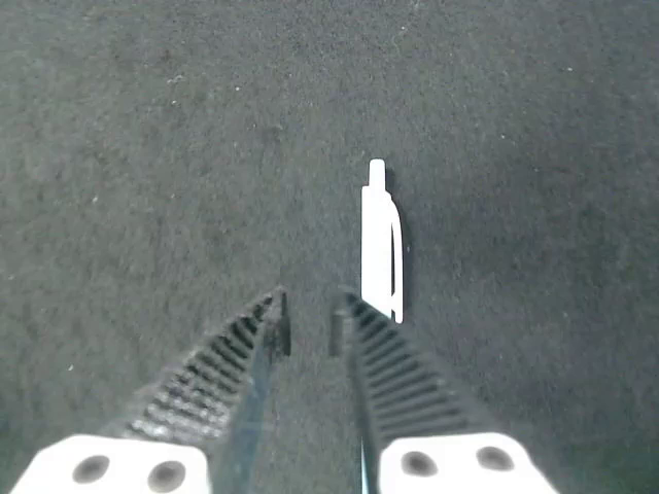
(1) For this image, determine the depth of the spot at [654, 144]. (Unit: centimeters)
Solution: 17.2 cm
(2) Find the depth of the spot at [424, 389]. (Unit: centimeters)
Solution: 9.4 cm
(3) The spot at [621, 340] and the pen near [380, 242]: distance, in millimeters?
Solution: 95 mm
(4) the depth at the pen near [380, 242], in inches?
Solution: 7.0 in
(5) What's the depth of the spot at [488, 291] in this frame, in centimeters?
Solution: 17.6 cm
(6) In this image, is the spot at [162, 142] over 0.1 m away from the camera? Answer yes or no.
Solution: Yes
